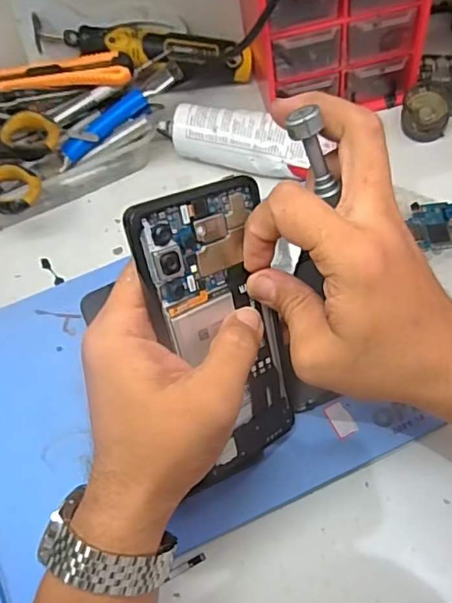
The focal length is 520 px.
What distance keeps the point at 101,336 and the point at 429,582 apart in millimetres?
244

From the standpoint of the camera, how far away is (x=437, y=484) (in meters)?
0.309

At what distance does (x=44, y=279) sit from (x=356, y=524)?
30.1 cm

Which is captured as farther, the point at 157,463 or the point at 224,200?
the point at 224,200

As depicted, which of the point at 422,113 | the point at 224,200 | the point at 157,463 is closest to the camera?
the point at 157,463

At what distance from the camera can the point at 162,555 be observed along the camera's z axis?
26.4cm

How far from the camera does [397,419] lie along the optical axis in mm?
327

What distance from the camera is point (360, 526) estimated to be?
0.306m

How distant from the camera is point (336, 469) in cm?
32.0

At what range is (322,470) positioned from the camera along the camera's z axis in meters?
0.320

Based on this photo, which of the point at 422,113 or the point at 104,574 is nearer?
the point at 104,574

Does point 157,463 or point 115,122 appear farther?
point 115,122

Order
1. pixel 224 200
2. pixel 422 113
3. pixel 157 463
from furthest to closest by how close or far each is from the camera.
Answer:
pixel 422 113
pixel 224 200
pixel 157 463

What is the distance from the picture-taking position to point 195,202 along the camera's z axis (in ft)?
0.863

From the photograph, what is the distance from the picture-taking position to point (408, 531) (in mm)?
299

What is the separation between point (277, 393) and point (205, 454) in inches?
3.54

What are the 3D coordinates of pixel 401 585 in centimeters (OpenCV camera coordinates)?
(10.9, 17.8, 28.6)

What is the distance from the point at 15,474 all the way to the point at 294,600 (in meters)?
0.202

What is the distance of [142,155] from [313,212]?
0.868 ft

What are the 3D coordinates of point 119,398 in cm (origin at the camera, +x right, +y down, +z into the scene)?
(-4.7, 4.6, 24.2)

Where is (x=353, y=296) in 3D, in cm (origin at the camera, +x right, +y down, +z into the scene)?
(5.9, -0.1, 23.4)

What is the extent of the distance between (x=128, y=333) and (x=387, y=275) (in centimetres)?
12.1

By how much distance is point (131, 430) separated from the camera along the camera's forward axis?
240 millimetres
